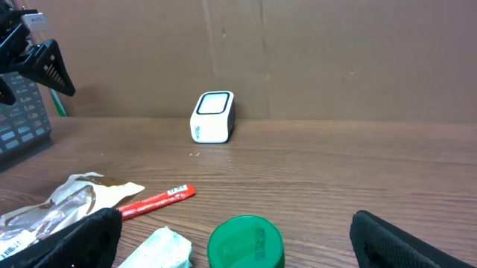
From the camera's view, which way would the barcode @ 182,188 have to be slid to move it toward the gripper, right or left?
right
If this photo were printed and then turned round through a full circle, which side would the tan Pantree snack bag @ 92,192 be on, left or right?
left
